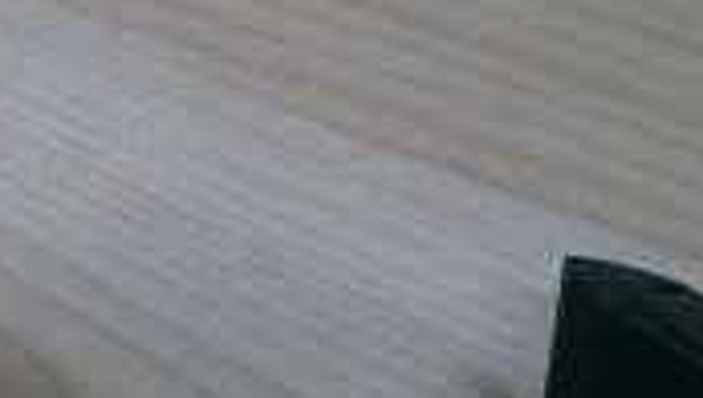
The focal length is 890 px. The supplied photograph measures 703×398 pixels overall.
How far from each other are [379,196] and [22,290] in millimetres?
51

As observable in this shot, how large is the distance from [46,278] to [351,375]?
1.62 inches

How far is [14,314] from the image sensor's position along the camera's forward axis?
0.349 feet

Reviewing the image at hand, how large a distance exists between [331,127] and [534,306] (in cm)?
3.8

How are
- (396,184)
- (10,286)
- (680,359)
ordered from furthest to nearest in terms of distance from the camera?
(396,184) → (10,286) → (680,359)

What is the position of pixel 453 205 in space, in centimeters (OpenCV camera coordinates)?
(1.3, 0.1, 12.9)

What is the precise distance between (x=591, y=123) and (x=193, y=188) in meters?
0.06

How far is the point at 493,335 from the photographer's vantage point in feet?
0.39

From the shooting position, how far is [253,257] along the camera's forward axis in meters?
0.12

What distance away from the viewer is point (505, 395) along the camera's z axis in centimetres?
11.6

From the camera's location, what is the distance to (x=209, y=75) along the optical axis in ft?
0.44

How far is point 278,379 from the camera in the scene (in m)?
0.11

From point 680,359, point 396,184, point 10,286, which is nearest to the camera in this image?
point 680,359

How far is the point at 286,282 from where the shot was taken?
4.65 inches

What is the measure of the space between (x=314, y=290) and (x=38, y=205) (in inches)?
1.54

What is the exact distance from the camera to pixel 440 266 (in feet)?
0.41

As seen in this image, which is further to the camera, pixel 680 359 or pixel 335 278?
pixel 335 278

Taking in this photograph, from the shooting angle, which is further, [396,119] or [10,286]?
[396,119]

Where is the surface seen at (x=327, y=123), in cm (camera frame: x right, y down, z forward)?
(-0.4, -1.1, 13.3)

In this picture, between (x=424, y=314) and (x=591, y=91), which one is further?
(x=591, y=91)

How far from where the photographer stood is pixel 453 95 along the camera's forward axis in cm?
14.0

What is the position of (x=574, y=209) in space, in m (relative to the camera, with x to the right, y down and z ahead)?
(0.030, 0.002, 0.133)

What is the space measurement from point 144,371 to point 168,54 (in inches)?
2.01
